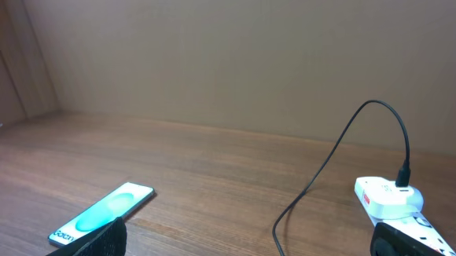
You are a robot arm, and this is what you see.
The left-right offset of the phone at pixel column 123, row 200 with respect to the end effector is 8.1 in to the left.
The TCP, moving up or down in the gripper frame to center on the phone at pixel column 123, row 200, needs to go 7.4 in down.
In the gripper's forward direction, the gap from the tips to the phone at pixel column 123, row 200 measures 10.2 in.
